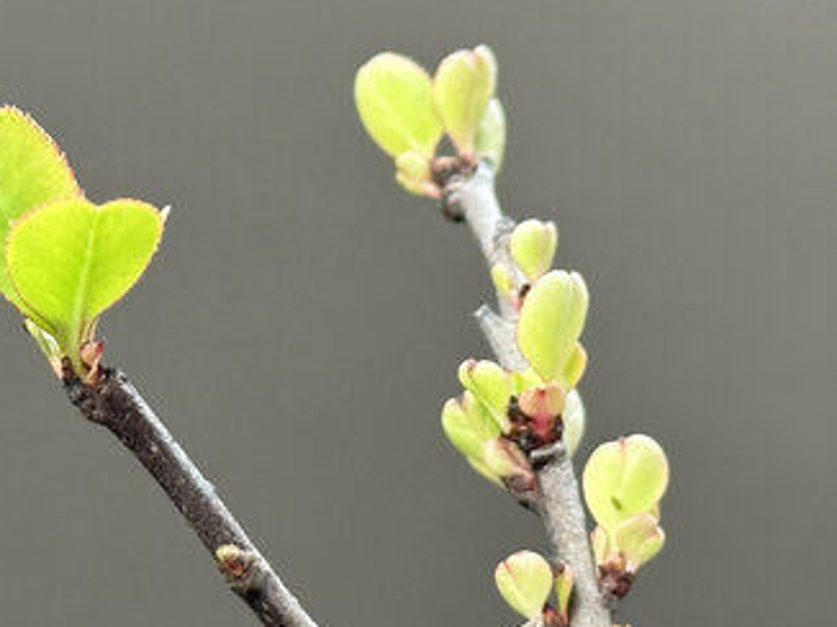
> depth check: the small green bud seen at (553, 327) beyond the pair of green leaves seen at (42, 229)?
yes
> How far is the pair of green leaves seen at (42, 229) away from the bud cluster seen at (527, 391)?
53 millimetres
> Am I right that the bud cluster seen at (527, 391) is closer to the camera than the spot at (26, 188), or not?
no
> How far away from the viewer does the spot at (465, 186) sit?
253 millimetres
> What's the distance between the spot at (26, 247) and the small green bud seen at (553, 327)?
51 millimetres
